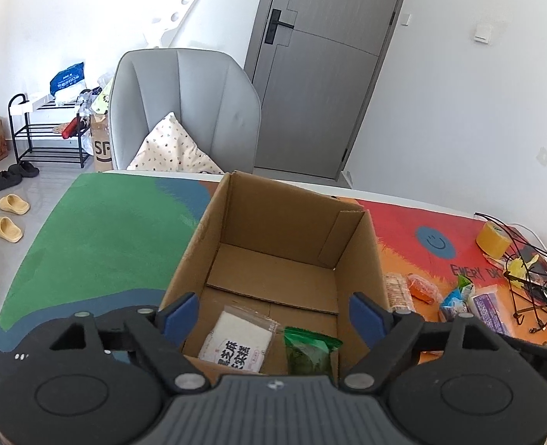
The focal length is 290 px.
depth reading for the surface at 369,189: 1.79m
estimated depth of the surface at 422,33: 1.23m
front-most of the surface at 96,26, the surface at 249,378: the surface at 249,378
sensor-to-surface at 263,97 distance: 1.75m
Distance (the surface at 263,97, the surface at 46,100): 1.48m
depth to the surface at 46,100: 1.33m
